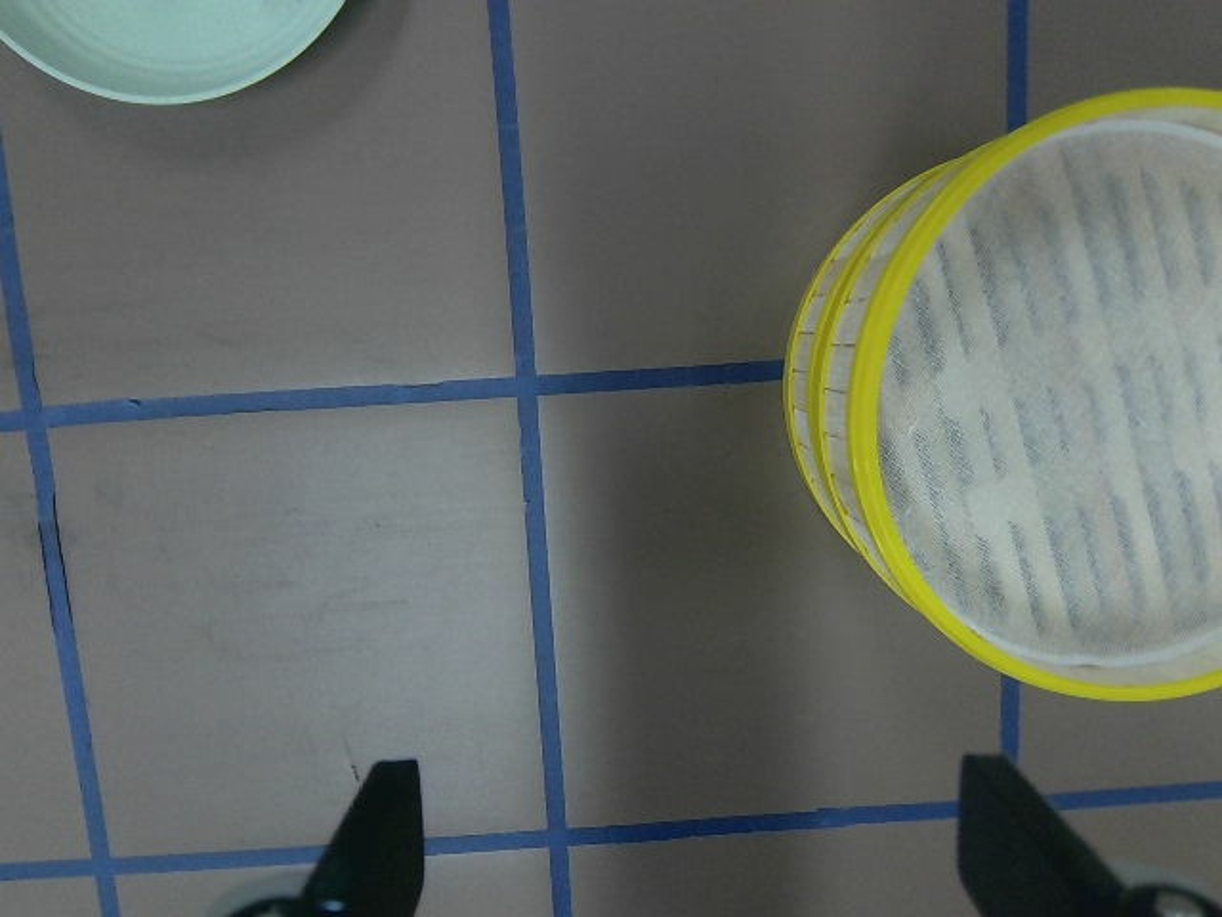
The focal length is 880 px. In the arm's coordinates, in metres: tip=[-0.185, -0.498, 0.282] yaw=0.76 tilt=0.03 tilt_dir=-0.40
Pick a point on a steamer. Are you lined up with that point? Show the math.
Steamer: at (1041, 383)
Where the gripper would land: (634, 500)
Gap right in the picture ≈ 0.159 m
Gap up in the picture ≈ 0.063 m
Picture right, in the arm's axes = (cos(yaw), sin(yaw)) = (cos(0.76), sin(0.76)) = (0.725, 0.689)
Picture up, in the arm's axes = (-sin(yaw), cos(yaw)) = (-0.689, 0.725)
Move = gap right × picture right + gap up × picture up = 0.159 × (0.725, 0.689) + 0.063 × (-0.689, 0.725) = (0.072, 0.155) m
New position = tip + move = (-0.185, -0.498) + (0.072, 0.155) = (-0.113, -0.343) m
Length of the move = √(0.072² + 0.155²) = 0.171 m
Lined up (within 0.02 m)? 0.171 ≥ 0.02, so no
